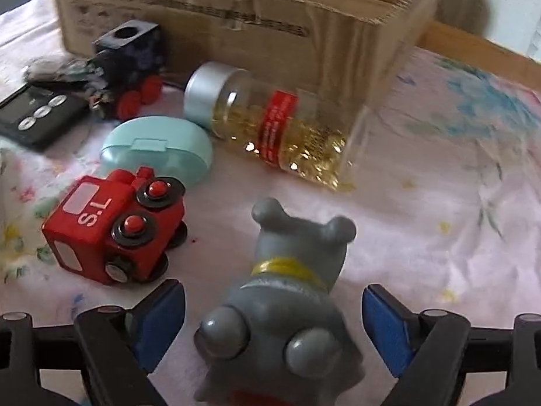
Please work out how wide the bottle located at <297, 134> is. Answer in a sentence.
Width-wise, the bottle located at <297, 134> comes in at 3.7 cm.
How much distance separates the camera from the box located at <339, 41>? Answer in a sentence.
The box located at <339, 41> appears at a camera distance of 21.2 cm.
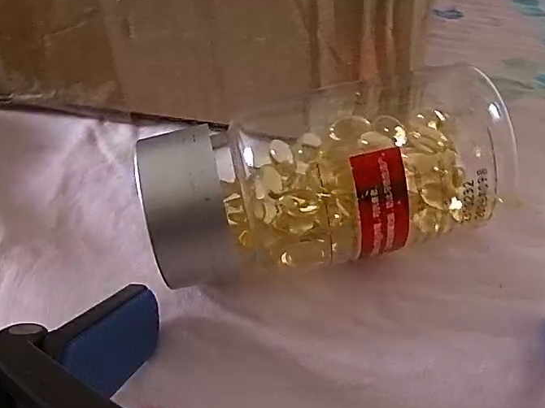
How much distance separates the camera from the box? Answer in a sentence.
The box appears at a camera distance of 17.4 cm.
